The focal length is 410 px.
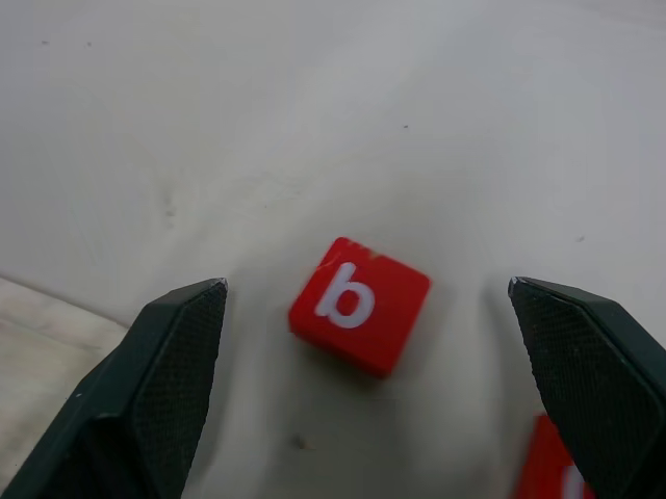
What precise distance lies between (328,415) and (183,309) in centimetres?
4.5

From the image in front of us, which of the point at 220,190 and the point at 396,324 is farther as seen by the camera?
the point at 220,190

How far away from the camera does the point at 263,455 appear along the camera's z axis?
0.094 meters

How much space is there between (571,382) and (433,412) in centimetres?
3.5

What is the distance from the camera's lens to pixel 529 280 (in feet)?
0.318

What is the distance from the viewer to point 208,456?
0.093 meters

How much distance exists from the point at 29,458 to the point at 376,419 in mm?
69

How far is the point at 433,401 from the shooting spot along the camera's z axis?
101 mm

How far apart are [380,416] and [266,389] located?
0.028 meters

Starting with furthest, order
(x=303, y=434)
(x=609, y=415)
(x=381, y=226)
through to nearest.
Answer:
1. (x=381, y=226)
2. (x=303, y=434)
3. (x=609, y=415)

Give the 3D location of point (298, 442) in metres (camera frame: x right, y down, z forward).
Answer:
(-0.007, 0.045, 0.095)

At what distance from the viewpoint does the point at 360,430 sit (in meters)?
0.097

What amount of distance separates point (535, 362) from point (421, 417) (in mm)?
29

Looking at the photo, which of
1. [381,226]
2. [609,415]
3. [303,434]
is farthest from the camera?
[381,226]

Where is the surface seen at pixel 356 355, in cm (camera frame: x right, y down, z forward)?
(0.7, 2.4, 9.5)

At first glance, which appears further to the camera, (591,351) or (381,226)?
(381,226)

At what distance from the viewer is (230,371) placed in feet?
0.339

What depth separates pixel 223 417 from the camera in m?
0.098

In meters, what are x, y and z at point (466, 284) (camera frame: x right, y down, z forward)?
(0.040, 0.010, 0.118)

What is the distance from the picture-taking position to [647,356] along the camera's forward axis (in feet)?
0.206

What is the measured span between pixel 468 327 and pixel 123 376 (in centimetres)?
8.6

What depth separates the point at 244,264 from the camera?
0.120 m
